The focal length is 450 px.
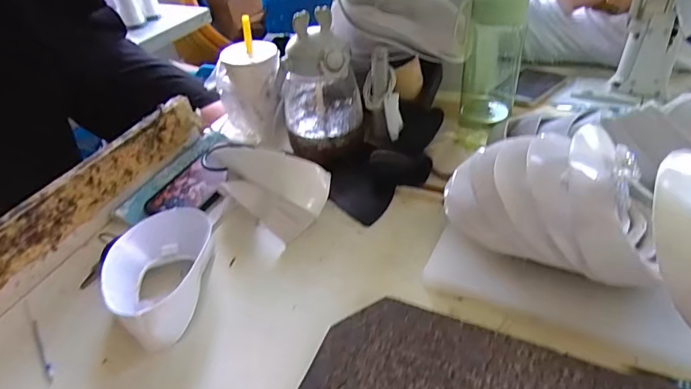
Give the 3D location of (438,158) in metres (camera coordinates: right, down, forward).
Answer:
(0.133, -0.051, 0.645)

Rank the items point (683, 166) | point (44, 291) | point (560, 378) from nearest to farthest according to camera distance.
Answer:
point (683, 166), point (560, 378), point (44, 291)

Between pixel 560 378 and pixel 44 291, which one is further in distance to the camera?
pixel 44 291

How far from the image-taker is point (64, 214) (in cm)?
55.2

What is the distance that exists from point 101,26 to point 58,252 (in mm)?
481

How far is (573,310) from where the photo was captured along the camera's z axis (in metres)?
0.431

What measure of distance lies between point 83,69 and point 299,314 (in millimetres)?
667

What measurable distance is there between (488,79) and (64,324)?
650mm

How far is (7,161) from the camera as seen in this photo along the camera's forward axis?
0.864m

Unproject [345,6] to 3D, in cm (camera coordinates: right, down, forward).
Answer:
(0.0, -24.9, 59.8)

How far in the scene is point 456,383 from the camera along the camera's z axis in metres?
0.389

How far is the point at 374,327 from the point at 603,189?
9.41 inches

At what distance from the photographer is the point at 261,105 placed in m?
0.700

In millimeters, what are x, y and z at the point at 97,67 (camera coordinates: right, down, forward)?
(-466, -240, 862)

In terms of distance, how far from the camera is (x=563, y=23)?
791 millimetres

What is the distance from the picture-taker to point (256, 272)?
1.725ft

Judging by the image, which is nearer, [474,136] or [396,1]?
[396,1]

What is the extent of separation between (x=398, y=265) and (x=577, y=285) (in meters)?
0.184

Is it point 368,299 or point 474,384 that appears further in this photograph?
point 368,299

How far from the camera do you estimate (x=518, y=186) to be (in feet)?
1.371

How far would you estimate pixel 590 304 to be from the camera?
16.72 inches

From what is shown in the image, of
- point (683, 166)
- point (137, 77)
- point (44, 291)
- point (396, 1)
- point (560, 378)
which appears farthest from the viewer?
point (137, 77)

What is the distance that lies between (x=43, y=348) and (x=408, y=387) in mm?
370
